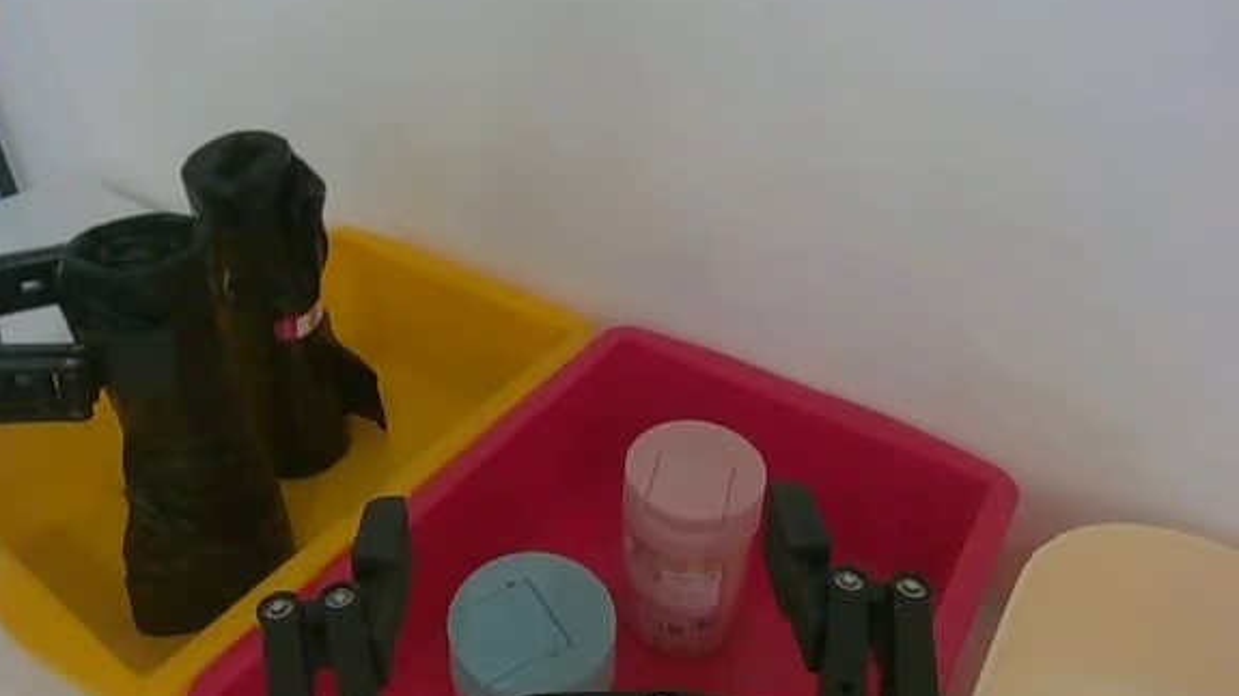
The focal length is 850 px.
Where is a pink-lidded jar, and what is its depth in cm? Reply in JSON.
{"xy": [694, 475], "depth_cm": 29.4}
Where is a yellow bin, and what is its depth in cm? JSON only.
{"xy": [16, 507], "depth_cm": 36.5}
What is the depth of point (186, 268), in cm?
26.6
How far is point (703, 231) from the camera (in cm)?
36.3
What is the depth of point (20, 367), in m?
0.237
